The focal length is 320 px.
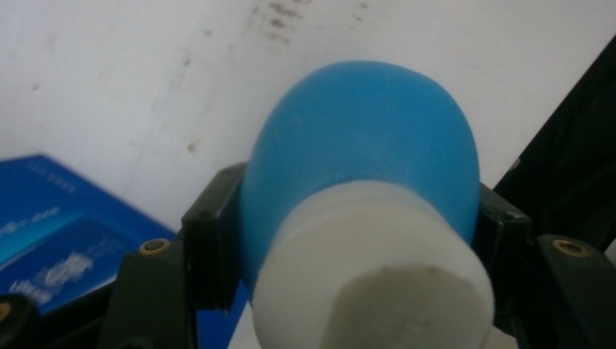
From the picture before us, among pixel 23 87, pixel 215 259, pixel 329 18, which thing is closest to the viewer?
pixel 215 259

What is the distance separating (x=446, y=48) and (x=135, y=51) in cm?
26.9

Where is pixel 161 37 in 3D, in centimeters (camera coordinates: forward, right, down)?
(27.4, -12.8, -12.1)

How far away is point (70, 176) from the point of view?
298mm

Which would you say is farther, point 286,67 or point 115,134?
point 115,134

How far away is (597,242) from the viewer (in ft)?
1.20

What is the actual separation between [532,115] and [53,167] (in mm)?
436

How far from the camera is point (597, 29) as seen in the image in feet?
0.82

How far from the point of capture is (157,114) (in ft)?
0.95

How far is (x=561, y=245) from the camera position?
0.07 metres

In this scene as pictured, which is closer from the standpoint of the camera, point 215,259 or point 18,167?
point 215,259

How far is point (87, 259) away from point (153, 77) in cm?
16.0

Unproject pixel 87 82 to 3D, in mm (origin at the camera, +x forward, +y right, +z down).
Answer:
(288, -203, -85)

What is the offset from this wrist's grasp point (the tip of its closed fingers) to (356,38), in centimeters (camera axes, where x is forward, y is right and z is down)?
(15.0, 3.1, -12.2)

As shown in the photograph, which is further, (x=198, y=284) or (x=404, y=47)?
(x=404, y=47)

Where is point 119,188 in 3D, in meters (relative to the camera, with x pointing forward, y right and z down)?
(0.310, -0.186, 0.013)

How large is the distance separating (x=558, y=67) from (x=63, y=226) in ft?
1.37

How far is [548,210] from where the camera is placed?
0.41 meters

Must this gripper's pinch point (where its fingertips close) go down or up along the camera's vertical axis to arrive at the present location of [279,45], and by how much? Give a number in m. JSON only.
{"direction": "up", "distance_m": 0.118}

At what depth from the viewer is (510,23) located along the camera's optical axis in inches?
9.95

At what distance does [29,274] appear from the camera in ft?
0.65

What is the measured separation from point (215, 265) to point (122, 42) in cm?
28.4

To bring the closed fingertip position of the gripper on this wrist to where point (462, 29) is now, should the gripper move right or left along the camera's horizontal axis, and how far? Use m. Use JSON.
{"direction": "right", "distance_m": 0.117}

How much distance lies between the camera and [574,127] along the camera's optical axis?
36.9 cm

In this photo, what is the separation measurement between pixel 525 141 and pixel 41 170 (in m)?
0.43

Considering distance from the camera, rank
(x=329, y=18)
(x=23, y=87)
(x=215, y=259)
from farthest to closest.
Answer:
(x=23, y=87)
(x=329, y=18)
(x=215, y=259)

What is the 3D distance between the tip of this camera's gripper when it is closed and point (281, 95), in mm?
186
